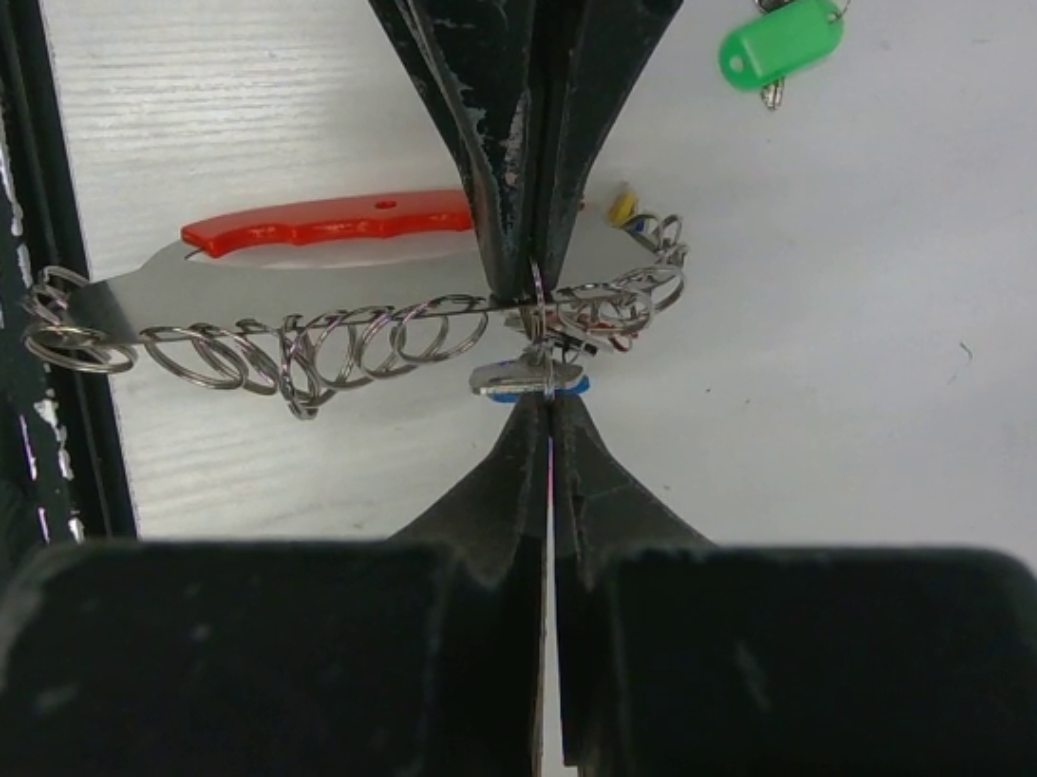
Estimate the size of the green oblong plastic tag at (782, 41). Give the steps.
True size ~ 4.9 cm
Endpoints: (722, 72), (841, 12)
Size in the image = sqrt((841 - 722)**2 + (72 - 12)**2) = 133 px
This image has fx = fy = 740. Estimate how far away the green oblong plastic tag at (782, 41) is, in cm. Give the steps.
Distance = focal length * true size / size in the image = 740 * 4.9 / 133 = 27.3 cm
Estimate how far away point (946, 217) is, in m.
0.288
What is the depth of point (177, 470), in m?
0.226
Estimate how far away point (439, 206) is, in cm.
23.1
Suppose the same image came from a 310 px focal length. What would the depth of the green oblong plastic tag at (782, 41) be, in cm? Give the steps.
Distance = focal length * true size / size in the image = 310 * 4.9 / 133 = 11.4 cm
